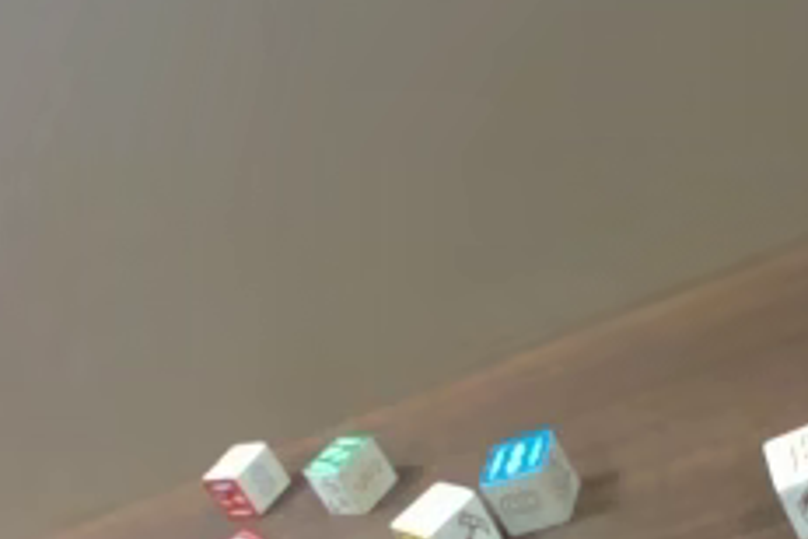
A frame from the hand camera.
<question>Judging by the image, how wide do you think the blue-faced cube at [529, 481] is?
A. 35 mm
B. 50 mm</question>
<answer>A. 35 mm</answer>
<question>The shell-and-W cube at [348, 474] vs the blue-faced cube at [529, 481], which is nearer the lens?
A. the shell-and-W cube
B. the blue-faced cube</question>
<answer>B. the blue-faced cube</answer>
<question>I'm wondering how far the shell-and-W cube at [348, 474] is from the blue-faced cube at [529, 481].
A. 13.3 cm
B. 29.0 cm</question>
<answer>A. 13.3 cm</answer>
